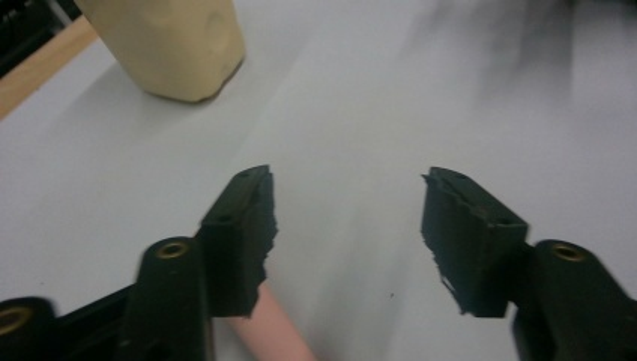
(1) Given pixel 445,250 and pixel 431,39, return the one closer to the camera.
Solution: pixel 445,250
(2) Give the depth of pixel 35,238 relative to the camera. (in meters) Digits only.
Solution: 0.220
(3) Find the depth of pixel 385,328. (in meters) Digits only.
Solution: 0.170
(4) Where along the depth axis is pixel 573,279, counting from the camera in meters? Digits only.
Solution: 0.062
(5) depth from camera for pixel 247,142
(in meters) Digits only.
Solution: 0.248
(6) Can you tell how far pixel 208,137 is from the camera in meters? Digits only.
Solution: 0.255
